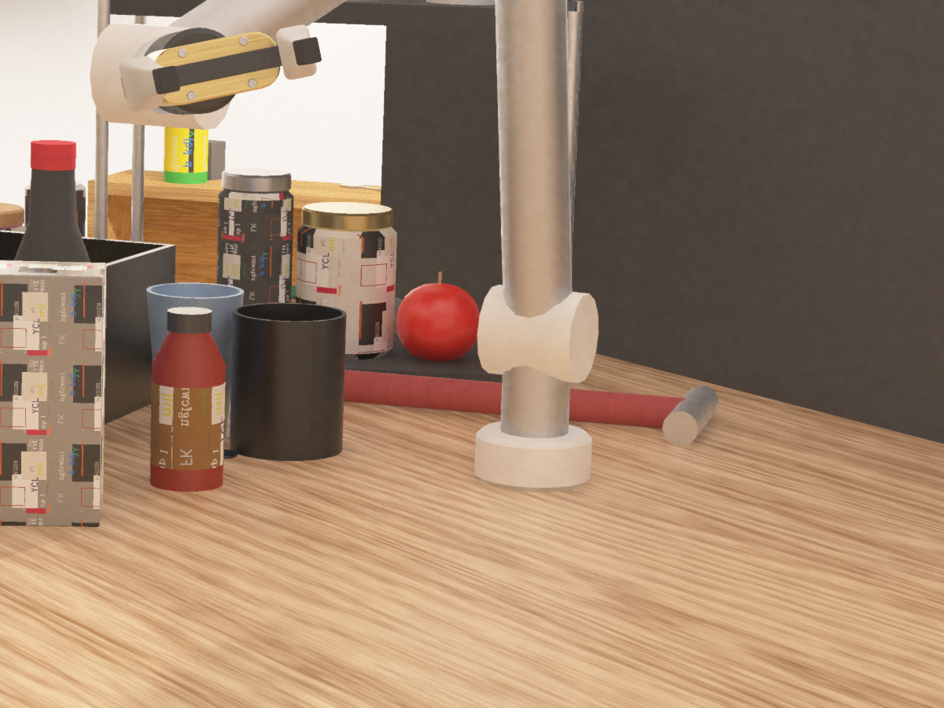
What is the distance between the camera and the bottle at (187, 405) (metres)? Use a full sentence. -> In camera coordinates, the bottle at (187, 405) has a depth of 1.78 meters.
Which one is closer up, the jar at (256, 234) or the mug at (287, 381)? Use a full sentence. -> Of the jar at (256, 234) and the mug at (287, 381), the lower depth value goes to the mug.
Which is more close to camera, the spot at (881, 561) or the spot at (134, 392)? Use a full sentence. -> Of the spot at (134, 392) and the spot at (881, 561), the one nearer the lens is the spot at (881, 561).
